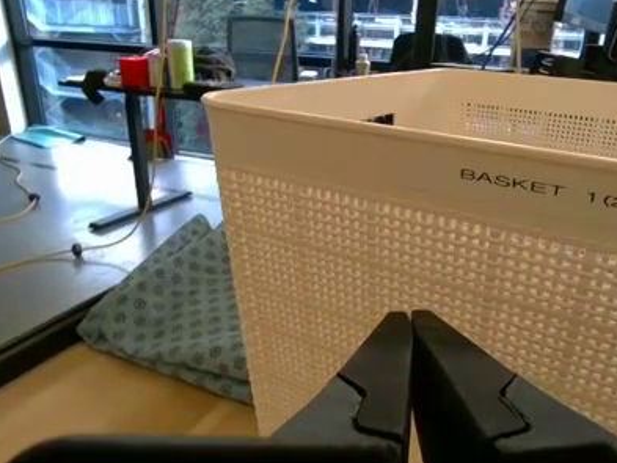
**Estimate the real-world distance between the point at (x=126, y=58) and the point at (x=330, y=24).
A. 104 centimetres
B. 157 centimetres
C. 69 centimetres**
B. 157 centimetres

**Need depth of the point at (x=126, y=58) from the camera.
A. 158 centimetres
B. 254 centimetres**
B. 254 centimetres

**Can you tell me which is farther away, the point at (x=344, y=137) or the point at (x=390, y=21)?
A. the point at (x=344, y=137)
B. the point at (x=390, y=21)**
B. the point at (x=390, y=21)

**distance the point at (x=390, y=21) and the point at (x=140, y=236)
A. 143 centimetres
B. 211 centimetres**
B. 211 centimetres

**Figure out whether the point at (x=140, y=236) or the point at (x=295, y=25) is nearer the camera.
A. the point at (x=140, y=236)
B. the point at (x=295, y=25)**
A. the point at (x=140, y=236)

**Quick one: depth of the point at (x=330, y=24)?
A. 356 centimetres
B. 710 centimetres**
A. 356 centimetres

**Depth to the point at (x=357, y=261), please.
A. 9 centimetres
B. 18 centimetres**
B. 18 centimetres

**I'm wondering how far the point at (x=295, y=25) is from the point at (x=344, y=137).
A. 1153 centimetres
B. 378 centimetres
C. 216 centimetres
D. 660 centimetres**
B. 378 centimetres

